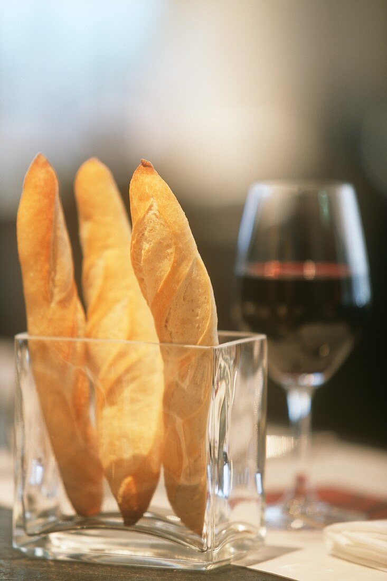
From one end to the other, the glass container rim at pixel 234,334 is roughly 12 cm.
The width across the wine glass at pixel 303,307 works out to 8 cm.
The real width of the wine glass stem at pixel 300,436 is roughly 1 cm.
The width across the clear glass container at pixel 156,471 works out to 11 cm.
